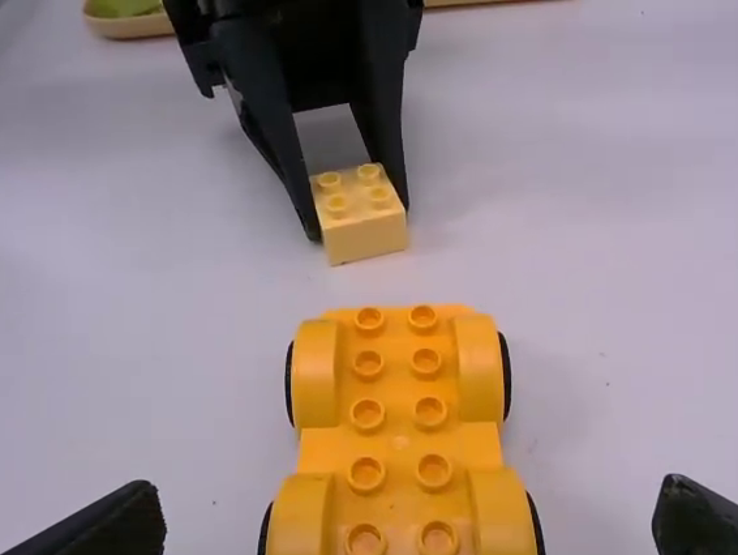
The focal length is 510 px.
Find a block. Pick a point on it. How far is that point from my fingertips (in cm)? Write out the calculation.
Where the fingertips would meet: pixel (406, 507), depth: about 9.5 cm
Block: pixel (363, 216), depth: about 19.1 cm
Ahead = object depth - fingertip depth = 19.1 - 9.5 = 9.6 cm
Right of the fingertips: about -1.6 cm
Down from the fingertips: about -7.3 cm
Total distance = sqrt(ahead^2 + right^2 + down^2) = sqrt(9.6^2 + (-1.6)^2 + (-7.3)^2) = 12.2 cm
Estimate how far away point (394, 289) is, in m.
0.193
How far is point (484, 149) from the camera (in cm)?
25.2
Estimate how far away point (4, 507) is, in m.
0.143
